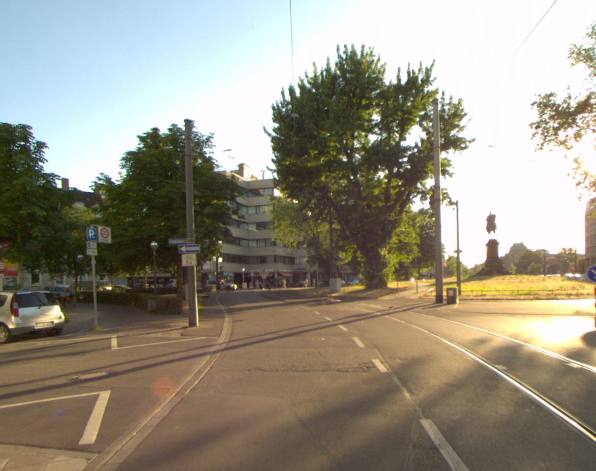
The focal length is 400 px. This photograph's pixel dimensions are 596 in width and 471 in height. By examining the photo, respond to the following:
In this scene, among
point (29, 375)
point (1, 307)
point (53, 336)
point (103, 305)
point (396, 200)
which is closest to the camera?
point (29, 375)

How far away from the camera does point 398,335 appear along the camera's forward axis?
10430 millimetres

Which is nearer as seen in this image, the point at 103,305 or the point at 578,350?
the point at 578,350

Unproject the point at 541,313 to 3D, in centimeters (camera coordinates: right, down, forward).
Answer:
(916, 286, 1350)

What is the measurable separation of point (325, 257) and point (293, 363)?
58600 mm

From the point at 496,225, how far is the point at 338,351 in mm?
61615

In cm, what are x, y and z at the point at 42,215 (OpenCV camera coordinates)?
(-912, -62, 1599)

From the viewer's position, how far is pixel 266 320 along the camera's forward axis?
1677 cm

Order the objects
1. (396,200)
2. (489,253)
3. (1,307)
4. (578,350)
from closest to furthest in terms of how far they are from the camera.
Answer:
(578,350)
(1,307)
(396,200)
(489,253)

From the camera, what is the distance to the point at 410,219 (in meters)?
41.1

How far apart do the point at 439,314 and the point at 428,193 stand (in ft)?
62.3

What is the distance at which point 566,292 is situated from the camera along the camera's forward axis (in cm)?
2348

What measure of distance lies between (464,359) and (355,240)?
27823 mm

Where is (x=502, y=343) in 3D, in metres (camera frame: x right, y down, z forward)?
(4.73, 2.44, 8.31)

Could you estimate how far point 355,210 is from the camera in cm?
3399

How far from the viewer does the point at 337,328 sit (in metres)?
12.7

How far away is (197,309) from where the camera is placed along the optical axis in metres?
23.0

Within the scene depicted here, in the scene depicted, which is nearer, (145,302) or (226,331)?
(226,331)

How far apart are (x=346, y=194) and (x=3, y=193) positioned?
2313 cm

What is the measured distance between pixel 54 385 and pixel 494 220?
212 feet

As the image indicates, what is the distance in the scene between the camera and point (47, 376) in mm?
8390

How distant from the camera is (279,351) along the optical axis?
367 inches

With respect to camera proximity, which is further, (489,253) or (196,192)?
(489,253)
